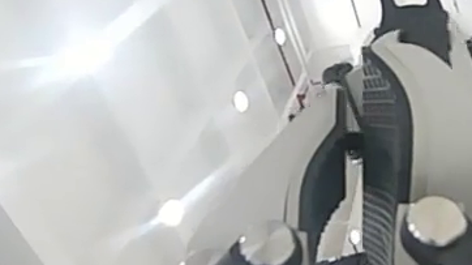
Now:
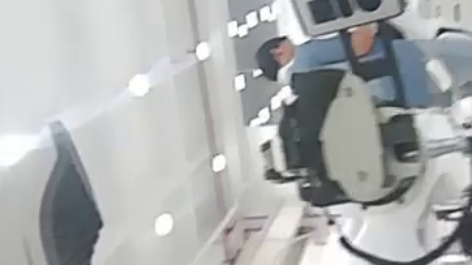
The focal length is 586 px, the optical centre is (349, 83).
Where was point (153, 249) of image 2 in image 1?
[236, 126]
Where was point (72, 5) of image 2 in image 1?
out of view
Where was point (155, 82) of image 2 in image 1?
out of view
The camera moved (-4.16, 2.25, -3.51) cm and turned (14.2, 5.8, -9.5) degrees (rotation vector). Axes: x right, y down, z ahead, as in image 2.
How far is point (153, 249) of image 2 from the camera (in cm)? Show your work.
In image 1: (236, 126)
Lens distortion: small
With the camera's turn undone = (236, 126) rotated by (-14.2, -5.8, 9.5) degrees = (147, 254)
Disparity in x = 147 - 153 = -6 px, too small to triangulate
Estimated depth: about 713.0 cm
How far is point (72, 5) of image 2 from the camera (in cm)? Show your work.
In image 1: out of view, so can't triangulate
Estimated depth: about 627.2 cm
